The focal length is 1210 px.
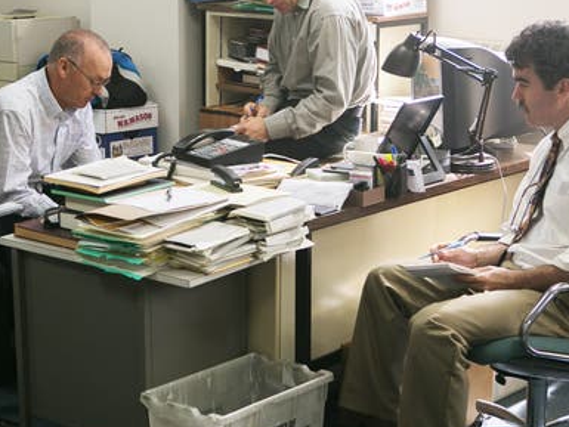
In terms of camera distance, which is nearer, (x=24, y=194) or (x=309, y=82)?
(x=24, y=194)

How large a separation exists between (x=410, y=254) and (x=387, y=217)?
20 cm

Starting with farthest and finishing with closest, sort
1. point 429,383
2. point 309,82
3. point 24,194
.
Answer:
1. point 309,82
2. point 24,194
3. point 429,383

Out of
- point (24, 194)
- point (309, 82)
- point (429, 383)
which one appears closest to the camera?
point (429, 383)

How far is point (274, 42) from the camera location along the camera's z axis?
4.53 meters

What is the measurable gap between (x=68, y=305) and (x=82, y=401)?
0.90ft

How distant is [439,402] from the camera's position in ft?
10.1

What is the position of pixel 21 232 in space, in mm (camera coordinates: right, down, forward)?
(-725, 53, 3293)

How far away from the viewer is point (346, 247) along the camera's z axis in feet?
11.9

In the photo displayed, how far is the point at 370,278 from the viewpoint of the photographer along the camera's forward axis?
343cm

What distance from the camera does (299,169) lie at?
3724 millimetres

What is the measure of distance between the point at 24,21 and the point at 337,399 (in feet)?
9.55

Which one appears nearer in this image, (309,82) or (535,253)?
(535,253)

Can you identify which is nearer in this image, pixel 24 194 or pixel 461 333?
pixel 461 333

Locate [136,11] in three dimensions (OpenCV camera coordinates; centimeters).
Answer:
(-70, -96, 566)

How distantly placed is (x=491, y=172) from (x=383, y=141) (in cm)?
48

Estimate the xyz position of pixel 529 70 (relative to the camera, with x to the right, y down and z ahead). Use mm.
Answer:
(667, -391, 3317)

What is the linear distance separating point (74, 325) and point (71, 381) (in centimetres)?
17

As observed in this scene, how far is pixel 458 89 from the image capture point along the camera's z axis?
13.1 ft

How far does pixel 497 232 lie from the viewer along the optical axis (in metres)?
4.04

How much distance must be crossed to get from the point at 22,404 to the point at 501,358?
4.41 ft

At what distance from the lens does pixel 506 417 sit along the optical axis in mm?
3545

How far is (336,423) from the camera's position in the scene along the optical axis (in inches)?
140
